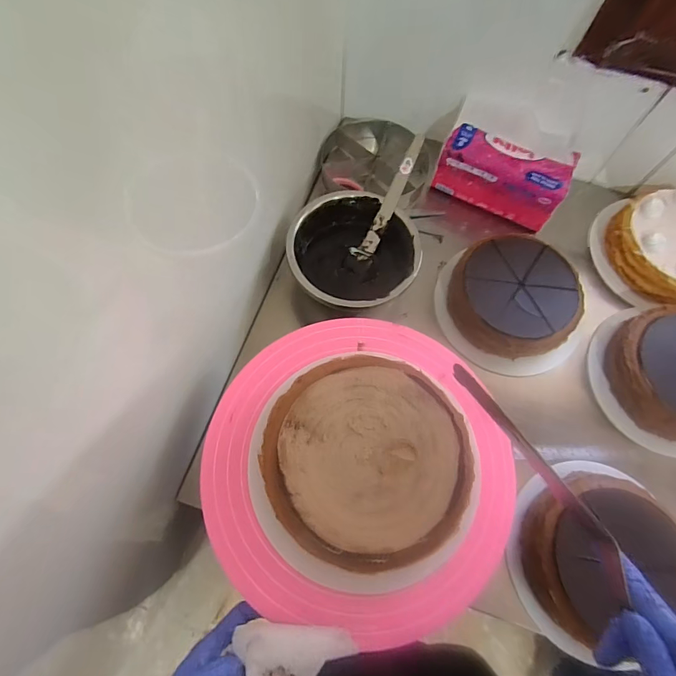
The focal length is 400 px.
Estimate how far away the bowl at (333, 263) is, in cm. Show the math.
Endpoints: (285, 255), (422, 255)
True span ~ 18.9 cm
Span in the image = 422 - 285 = 137 px
Distance from the camera = focal length * true span / span in the image = 400 * 18.9 / 137 = 55.2 cm
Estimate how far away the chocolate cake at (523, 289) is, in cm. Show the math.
Endpoints: (447, 297), (584, 297)
True span ~ 19.4 cm
Span in the image = 584 - 447 = 137 px
Distance from the camera = focal length * true span / span in the image = 400 * 19.4 / 137 = 56.6 cm
